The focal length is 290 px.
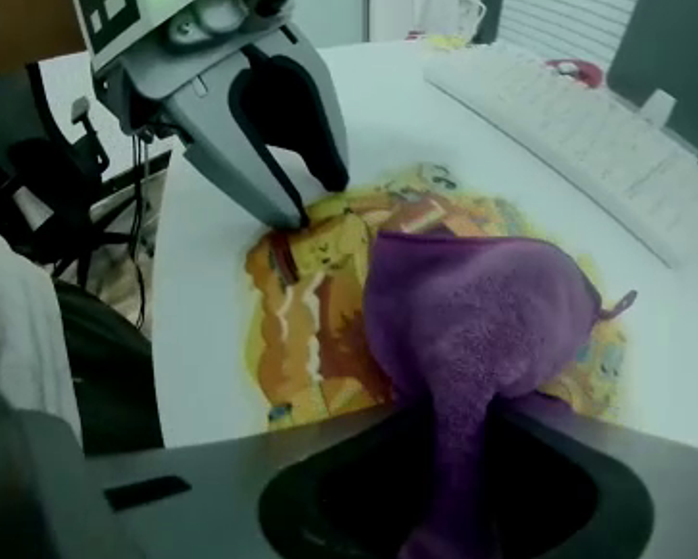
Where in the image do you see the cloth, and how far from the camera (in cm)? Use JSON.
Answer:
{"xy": [464, 310], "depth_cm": 11.5}

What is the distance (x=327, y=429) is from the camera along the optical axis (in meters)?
0.085

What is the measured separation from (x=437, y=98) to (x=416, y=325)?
282mm

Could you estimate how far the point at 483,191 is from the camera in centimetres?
19.1

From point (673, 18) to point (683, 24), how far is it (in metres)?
0.016

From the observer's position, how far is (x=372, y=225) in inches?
7.37

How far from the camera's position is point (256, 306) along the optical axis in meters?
0.169

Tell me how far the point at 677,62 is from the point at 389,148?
40.1cm

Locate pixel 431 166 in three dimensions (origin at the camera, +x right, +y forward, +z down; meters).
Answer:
(0.062, 0.215, -0.091)

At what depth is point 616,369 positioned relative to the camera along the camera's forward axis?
0.106 meters

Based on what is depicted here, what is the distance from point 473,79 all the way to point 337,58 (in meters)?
0.243

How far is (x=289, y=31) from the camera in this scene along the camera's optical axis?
0.153 metres

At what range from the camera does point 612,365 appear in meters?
0.108

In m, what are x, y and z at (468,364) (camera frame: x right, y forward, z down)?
(0.042, 0.100, 0.032)

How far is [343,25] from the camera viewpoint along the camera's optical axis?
1.157 metres

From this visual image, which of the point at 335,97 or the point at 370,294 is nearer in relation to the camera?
the point at 370,294

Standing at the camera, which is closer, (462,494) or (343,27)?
(462,494)
